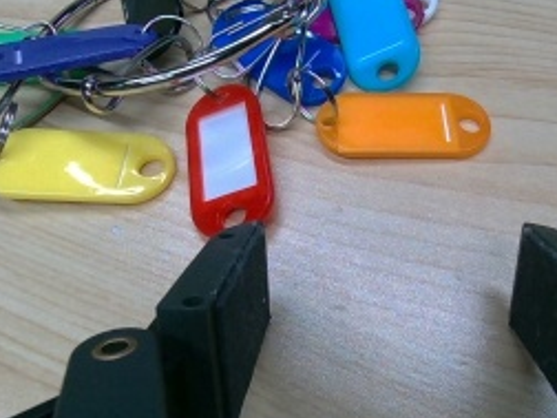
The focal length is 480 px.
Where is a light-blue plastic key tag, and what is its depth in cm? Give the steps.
Position in the image: (374, 32)
Opposite edges: (339, 41), (409, 22)
Span in the image = sqrt((409 - 339)^2 + (41 - 22)^2) = 73 px
Physical span ≈ 2.1 cm
Distance = focal length * physical span / span in the image = 480 * 2.1 / 73 = 13.8 cm
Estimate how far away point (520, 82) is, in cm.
14.5
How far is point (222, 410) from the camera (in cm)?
7.0
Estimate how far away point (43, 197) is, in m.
0.12
